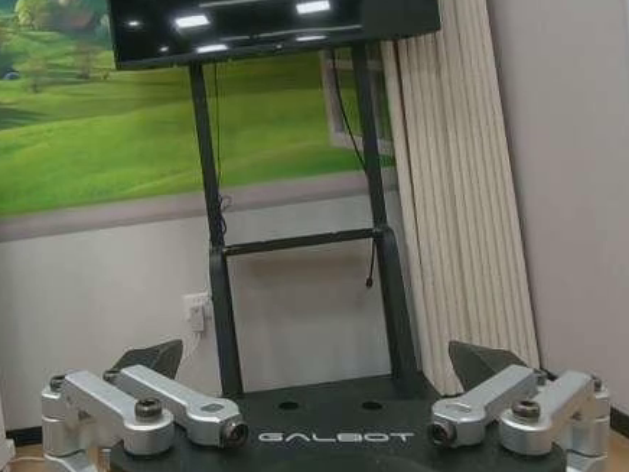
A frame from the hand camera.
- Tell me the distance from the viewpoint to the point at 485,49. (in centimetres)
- Its depth is about 179.2 centimetres.
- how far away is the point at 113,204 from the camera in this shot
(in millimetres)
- The camera is 1846 millimetres from the point at 113,204.
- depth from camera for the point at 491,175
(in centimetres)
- Close to 181.4 centimetres.
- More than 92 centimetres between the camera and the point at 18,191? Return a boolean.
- true
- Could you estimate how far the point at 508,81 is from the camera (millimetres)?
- The depth is 1813 millimetres.
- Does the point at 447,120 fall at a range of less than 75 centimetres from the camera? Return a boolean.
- false
